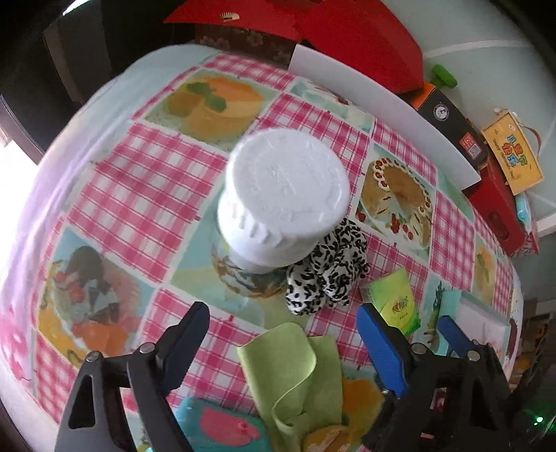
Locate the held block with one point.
held block not found
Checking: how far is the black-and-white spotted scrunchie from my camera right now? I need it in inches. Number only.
5.5
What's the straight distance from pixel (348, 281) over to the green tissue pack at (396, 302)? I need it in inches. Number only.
2.3
